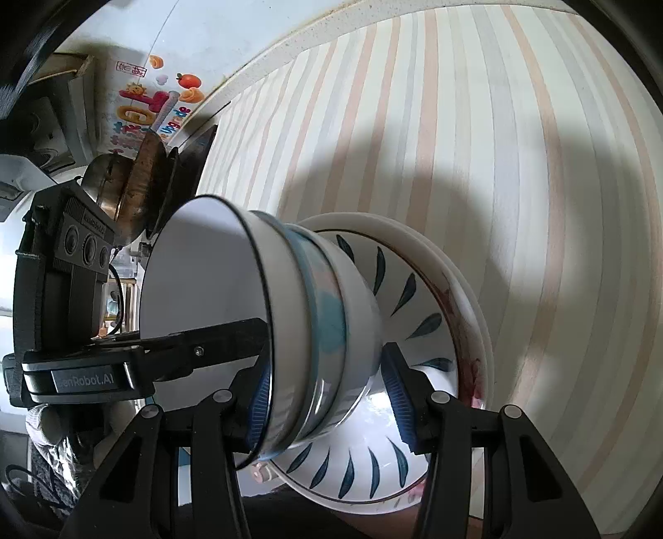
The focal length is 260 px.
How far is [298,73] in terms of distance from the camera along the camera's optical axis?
27.3cm

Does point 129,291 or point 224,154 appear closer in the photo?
point 224,154

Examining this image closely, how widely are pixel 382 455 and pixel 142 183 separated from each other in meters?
0.571

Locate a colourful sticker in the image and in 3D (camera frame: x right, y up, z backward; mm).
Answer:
(157, 108), at (-468, 469, -447)

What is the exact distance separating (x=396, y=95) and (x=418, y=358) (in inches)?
8.15

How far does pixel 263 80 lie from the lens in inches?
13.45

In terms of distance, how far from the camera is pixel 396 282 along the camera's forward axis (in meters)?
0.132

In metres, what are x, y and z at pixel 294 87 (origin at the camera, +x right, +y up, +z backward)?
(-0.051, 0.265, -0.271)

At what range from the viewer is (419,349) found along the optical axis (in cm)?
12.5

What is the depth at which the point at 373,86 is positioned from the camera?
189mm

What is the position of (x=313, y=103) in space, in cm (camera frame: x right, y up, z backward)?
(-2.0, 20.3, -23.9)

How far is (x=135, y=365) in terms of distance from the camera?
0.082 meters

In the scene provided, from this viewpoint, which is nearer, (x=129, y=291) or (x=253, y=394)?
(x=253, y=394)

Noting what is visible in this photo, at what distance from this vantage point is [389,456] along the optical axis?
0.130 meters

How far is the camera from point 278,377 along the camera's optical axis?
0.072m

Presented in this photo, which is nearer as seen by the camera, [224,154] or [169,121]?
[224,154]

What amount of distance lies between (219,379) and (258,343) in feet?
0.133
